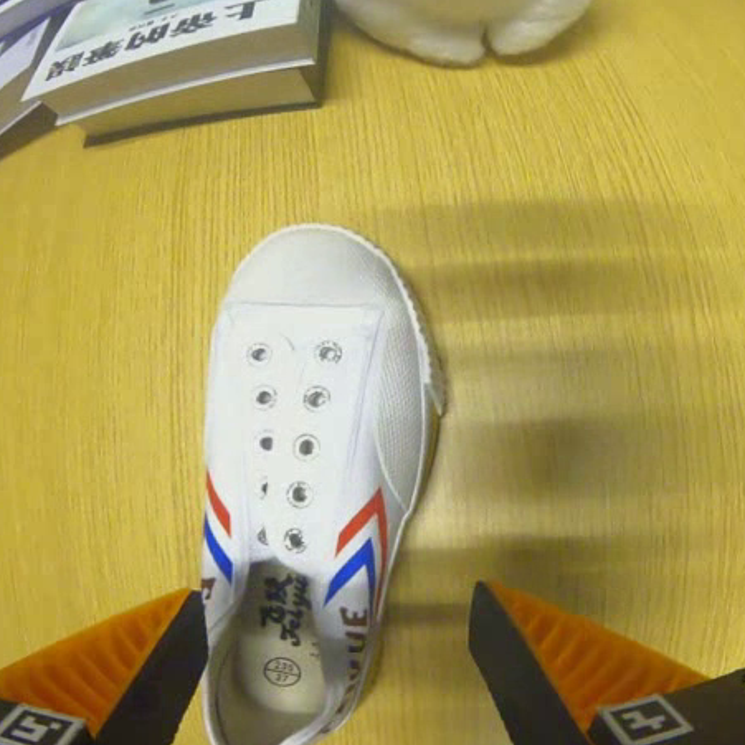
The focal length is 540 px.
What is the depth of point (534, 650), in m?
0.10
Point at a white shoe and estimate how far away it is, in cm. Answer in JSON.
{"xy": [324, 398], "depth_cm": 18.4}
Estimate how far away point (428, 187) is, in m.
0.25
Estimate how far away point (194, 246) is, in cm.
27.3
